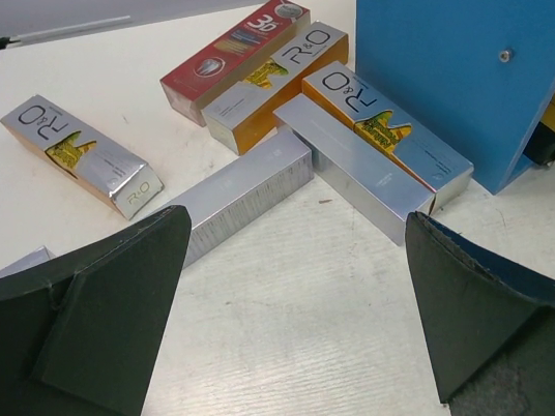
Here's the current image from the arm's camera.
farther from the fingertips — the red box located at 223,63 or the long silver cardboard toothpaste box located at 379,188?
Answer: The red box.
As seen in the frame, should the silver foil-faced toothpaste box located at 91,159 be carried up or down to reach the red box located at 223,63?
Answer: Up.
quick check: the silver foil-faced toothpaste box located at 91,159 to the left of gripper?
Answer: Yes.
